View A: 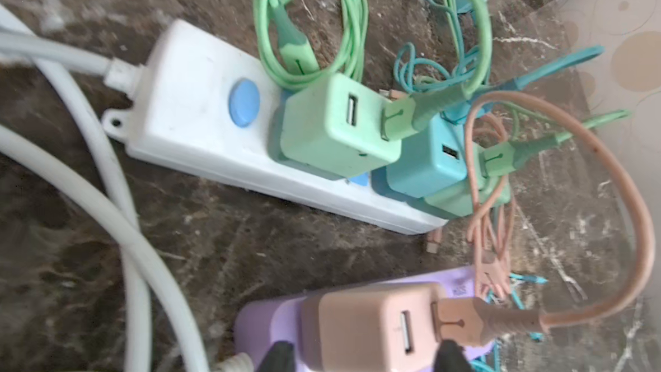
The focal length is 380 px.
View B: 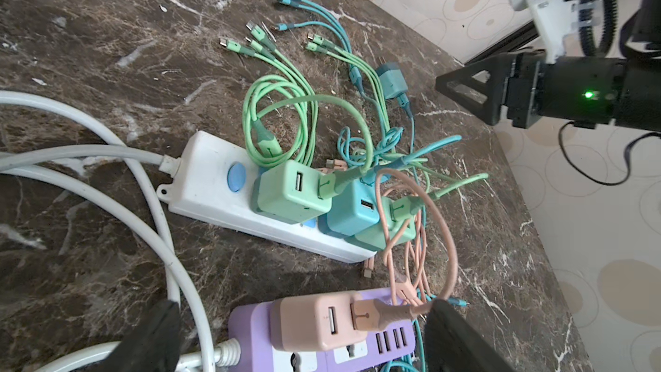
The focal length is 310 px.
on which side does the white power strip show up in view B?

left

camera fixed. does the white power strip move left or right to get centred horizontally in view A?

right

